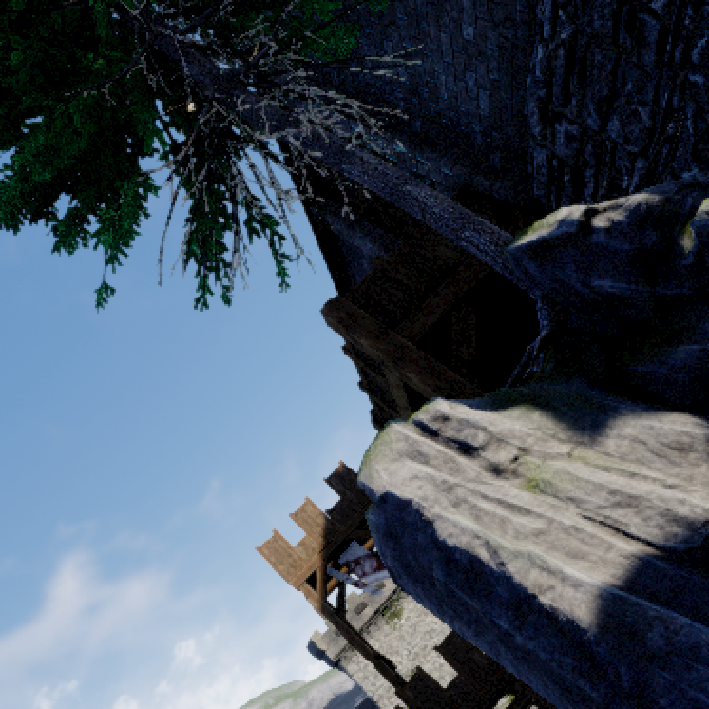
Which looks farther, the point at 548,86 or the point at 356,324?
the point at 356,324

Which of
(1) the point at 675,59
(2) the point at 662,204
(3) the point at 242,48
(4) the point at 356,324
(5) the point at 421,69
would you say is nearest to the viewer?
(2) the point at 662,204

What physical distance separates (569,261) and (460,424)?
118 cm

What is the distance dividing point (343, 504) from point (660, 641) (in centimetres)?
2336

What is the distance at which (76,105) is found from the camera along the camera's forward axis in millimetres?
6805

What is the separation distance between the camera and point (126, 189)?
20.9 feet

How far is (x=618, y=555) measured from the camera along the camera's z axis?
2.56 meters

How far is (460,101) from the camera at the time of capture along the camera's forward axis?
8583mm

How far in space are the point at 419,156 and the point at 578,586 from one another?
7.97 m

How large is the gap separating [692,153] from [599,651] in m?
4.98

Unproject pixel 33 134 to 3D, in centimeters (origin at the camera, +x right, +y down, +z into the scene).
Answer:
(-322, -217, 662)

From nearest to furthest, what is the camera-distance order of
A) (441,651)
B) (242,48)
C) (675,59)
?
(675,59) < (242,48) < (441,651)

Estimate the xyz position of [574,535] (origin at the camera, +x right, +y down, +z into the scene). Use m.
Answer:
(1.05, 0.86, 2.75)

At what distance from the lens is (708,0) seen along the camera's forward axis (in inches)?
186

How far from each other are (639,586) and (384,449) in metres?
1.85

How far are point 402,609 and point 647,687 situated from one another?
56703mm

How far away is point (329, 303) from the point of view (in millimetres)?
8132

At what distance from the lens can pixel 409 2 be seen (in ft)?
26.6

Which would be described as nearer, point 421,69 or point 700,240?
point 700,240

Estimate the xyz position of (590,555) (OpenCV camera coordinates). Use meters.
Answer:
(1.07, 0.92, 2.61)

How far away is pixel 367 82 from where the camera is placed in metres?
9.90

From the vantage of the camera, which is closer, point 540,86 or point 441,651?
point 540,86

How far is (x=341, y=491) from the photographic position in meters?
25.2
